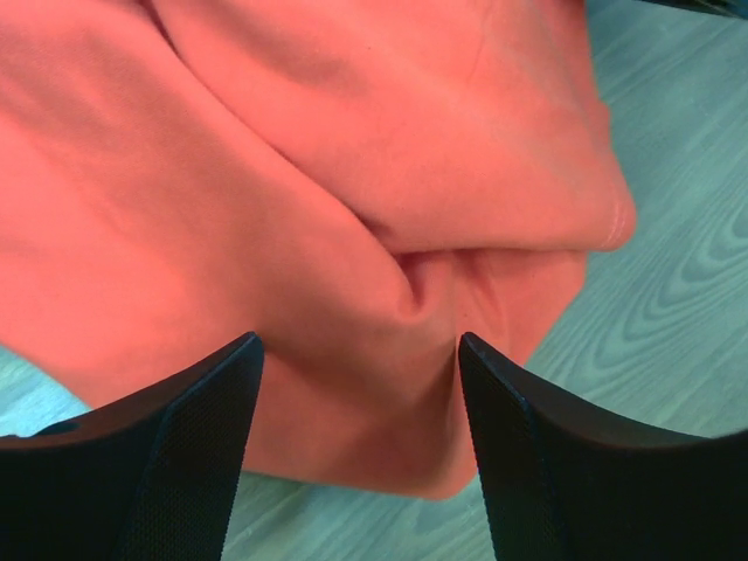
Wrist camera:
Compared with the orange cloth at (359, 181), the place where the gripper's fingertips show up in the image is lower.
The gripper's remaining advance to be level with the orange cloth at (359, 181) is 0.02 m.
